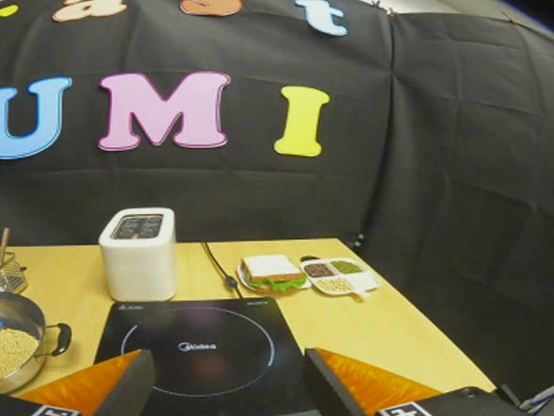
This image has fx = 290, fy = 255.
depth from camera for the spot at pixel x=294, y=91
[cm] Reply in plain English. It's roughly 80.1 cm from the lens.
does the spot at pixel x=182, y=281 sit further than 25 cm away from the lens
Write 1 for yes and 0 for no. 1
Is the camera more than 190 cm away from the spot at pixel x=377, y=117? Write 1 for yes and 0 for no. 0
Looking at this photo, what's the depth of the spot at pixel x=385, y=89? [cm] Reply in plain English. That's 89.8 cm.
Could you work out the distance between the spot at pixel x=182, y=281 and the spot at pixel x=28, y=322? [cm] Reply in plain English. Estimated: 33.1 cm.
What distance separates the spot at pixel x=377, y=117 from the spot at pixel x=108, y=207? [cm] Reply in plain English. Just about 95.5 cm.
